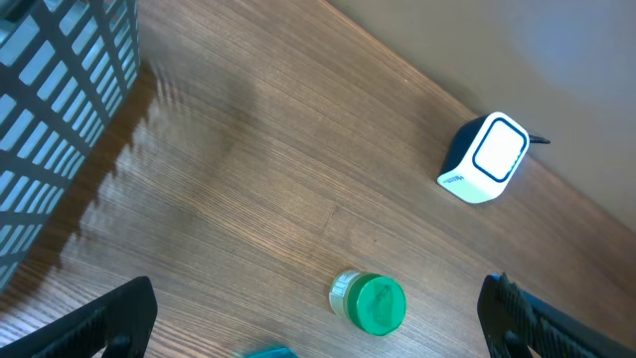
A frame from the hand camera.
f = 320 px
Question: Which lies at a shorter distance from the camera: point (85, 246) or the table at (320, 323)?
Answer: point (85, 246)

